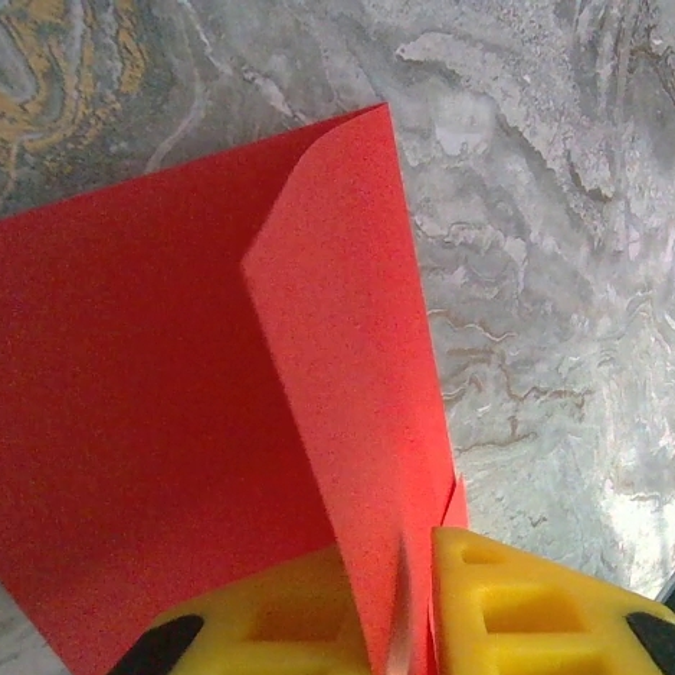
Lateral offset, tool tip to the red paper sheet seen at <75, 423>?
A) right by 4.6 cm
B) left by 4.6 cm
B

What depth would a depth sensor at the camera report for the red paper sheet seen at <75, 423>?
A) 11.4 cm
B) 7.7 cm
B

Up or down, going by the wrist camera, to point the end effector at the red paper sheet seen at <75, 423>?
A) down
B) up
B

